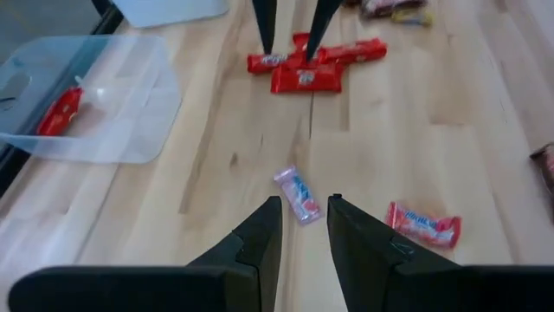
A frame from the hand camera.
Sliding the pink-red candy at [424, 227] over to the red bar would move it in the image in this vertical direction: up.
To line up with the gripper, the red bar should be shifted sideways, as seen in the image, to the right.
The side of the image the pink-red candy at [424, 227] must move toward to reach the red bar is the left.
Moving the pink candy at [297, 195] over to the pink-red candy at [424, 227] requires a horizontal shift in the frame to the right.
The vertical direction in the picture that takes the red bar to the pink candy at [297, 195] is down.
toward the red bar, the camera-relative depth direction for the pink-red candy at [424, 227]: farther
